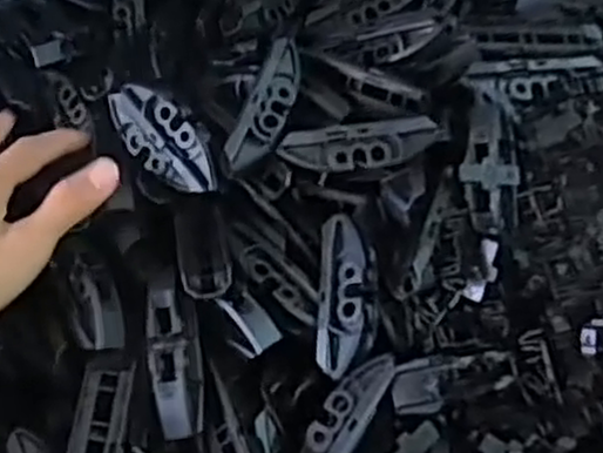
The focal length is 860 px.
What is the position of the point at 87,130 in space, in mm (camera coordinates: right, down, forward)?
(-115, -51, 450)

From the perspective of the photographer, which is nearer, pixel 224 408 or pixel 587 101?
pixel 224 408

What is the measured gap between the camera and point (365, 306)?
15.26 inches

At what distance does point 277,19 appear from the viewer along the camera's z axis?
479mm

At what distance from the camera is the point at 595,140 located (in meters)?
0.417

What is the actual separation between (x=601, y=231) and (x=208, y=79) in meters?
0.212

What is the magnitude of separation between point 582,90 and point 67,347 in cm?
26.8

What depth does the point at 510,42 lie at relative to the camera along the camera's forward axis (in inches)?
17.71

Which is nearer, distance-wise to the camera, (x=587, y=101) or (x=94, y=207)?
(x=94, y=207)

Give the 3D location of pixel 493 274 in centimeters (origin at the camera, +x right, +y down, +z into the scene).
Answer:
(8.0, 1.9, 38.8)

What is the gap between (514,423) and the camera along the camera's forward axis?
1.218 ft

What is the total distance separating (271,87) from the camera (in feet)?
1.304

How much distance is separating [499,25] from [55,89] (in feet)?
0.783

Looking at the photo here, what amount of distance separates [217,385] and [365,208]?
0.374 feet

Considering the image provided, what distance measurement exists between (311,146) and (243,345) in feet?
0.308

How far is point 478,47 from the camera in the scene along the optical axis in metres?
0.444

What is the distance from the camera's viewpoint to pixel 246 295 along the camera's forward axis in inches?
15.14

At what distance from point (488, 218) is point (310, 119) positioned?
0.301 feet

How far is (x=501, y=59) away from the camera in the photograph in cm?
44.1

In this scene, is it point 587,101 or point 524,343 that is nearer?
point 524,343

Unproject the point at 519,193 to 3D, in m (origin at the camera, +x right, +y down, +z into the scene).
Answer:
(0.096, -0.016, 0.409)
